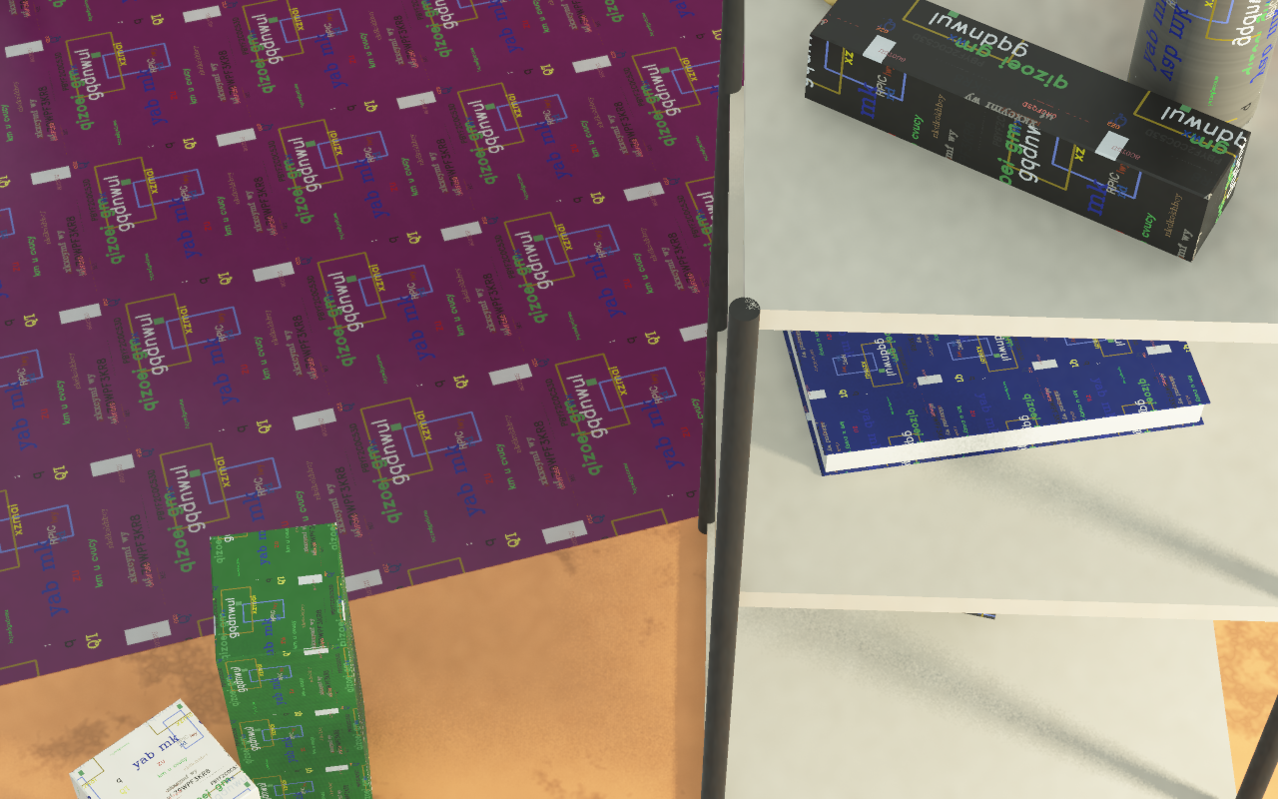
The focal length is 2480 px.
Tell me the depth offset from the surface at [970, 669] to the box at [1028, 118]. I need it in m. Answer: -0.34 meters
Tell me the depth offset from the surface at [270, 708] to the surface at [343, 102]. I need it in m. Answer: 1.42 meters
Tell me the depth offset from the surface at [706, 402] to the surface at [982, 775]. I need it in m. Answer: -0.23 meters
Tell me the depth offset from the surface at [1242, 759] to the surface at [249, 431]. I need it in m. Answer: 0.99 meters
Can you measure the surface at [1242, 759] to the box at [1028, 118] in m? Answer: 0.67 meters
